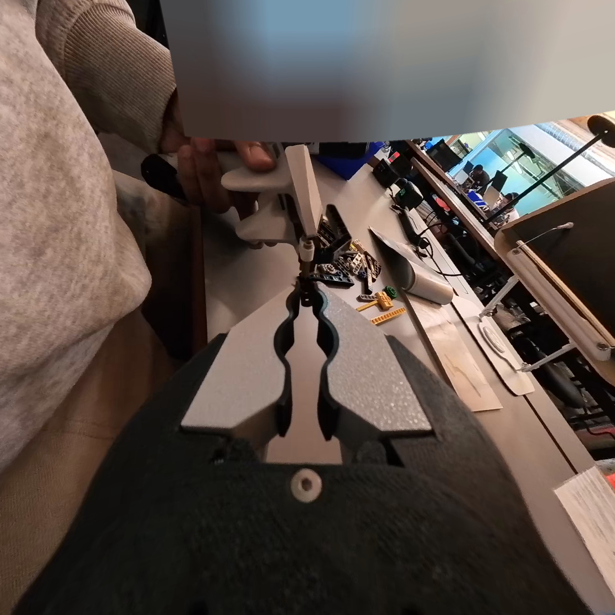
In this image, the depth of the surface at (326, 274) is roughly 29.6 cm.
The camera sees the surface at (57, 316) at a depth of 9.7 cm.
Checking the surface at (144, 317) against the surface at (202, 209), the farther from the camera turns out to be the surface at (202, 209).
